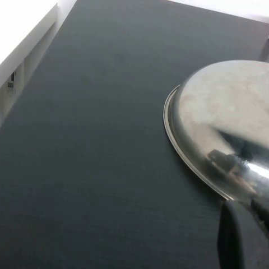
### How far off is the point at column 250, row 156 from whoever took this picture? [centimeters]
The point at column 250, row 156 sits about 25.2 cm away.

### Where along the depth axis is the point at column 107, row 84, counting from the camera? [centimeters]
Depth: 34.0 cm.

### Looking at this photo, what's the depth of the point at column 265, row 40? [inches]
Depth: 20.7 in.

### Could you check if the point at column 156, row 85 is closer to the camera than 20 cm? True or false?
False.

